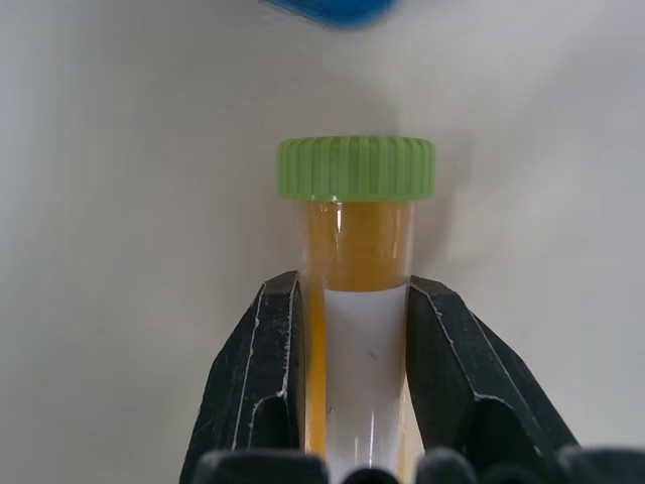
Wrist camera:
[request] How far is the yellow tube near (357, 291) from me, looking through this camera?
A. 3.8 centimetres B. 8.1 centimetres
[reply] B.
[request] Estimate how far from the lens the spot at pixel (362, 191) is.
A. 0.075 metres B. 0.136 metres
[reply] A.
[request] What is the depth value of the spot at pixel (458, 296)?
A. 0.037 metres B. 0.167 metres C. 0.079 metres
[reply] C.
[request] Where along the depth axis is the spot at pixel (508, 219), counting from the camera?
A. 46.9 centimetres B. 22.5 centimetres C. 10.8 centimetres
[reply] C.
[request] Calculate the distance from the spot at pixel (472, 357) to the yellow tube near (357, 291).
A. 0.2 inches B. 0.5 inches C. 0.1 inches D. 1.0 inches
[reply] D.
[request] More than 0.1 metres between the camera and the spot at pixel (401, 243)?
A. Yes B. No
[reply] B.
